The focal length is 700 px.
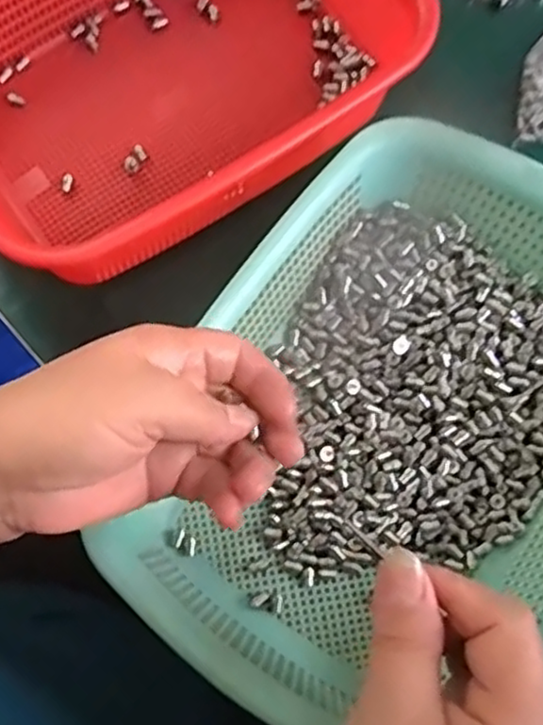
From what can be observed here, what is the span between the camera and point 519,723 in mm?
209

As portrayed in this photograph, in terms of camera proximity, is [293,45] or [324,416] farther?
[293,45]

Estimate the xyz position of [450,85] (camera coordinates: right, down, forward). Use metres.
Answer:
(0.121, -0.187, 0.513)

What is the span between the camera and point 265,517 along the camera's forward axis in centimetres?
38.3

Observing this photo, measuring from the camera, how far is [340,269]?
0.419 m

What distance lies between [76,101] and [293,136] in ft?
0.562

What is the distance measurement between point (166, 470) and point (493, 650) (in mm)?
147

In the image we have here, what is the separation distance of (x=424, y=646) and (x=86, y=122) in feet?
1.276

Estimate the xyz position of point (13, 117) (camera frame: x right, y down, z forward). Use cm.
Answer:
(-17.1, -15.8, 47.0)

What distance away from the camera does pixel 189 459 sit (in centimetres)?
29.8

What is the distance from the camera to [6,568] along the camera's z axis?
45.5cm

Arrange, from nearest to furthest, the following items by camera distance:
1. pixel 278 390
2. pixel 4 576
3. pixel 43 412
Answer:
pixel 43 412, pixel 278 390, pixel 4 576

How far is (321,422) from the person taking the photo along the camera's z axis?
39.8 cm

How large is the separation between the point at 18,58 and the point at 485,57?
12.51 inches

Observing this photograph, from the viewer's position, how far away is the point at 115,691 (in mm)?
378

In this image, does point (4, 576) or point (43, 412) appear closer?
point (43, 412)

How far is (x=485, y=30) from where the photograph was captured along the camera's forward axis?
519 millimetres

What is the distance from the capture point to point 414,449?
0.392m

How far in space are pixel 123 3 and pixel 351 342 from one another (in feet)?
0.942

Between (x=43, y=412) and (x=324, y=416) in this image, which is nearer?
(x=43, y=412)

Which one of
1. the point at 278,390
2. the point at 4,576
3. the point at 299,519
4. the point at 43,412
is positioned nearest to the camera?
the point at 43,412

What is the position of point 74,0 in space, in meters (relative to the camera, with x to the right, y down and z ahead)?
(-0.131, -0.234, 0.480)

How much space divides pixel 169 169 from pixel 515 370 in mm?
246
